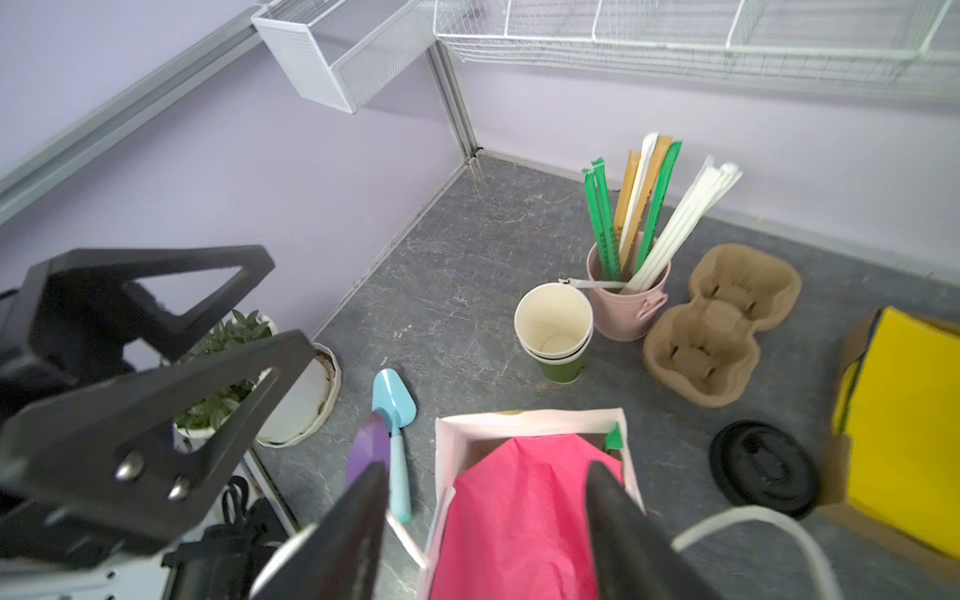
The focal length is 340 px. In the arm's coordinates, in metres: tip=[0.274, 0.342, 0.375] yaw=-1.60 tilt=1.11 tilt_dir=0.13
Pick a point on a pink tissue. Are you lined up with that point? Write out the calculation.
Pink tissue: at (519, 499)
Where the gripper would land if lowered straight down: (547, 513)
Gap right in the image: about -0.016 m
Gap up in the image: about 0.008 m
Image right, in the arm's axes = (cos(yaw), sin(yaw)) = (cos(-1.60), sin(-1.60)) = (-0.029, -1.000)
Image up, in the arm's axes = (-sin(yaw), cos(yaw)) = (1.000, -0.029)
Move = gap right * image right + gap up * image up = -0.016 * (-0.029, -1.000) + 0.008 * (1.000, -0.029) = (0.008, 0.016) m
Goal = tip + move = (0.274, 0.342) + (0.008, 0.016) = (0.282, 0.358) m
Length of the move = sqrt(0.008^2 + 0.016^2) = 0.018 m
Lined up (within 0.02 m)? 0.018 < 0.02, so yes
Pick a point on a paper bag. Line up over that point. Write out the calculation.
Paper bag: at (530, 415)
Where the gripper would land if lowered straight down: (547, 513)
Gap right in the image: about 0.000 m
Gap up in the image: about 0.046 m
Image right, in the arm's axes = (cos(yaw), sin(yaw)) = (cos(-1.60), sin(-1.60)) = (-0.029, -1.000)
Image up, in the arm's axes = (-sin(yaw), cos(yaw)) = (1.000, -0.029)
Move = gap right * image right + gap up * image up = 0.000 * (-0.029, -1.000) + 0.046 * (1.000, -0.029) = (0.046, -0.001) m
Goal = tip + move = (0.274, 0.342) + (0.046, -0.001) = (0.320, 0.341) m
Length of the move = sqrt(0.046^2 + (-0.001)^2) = 0.046 m
Already lined up (within 0.02 m)? 0.046 >= 0.02, so no
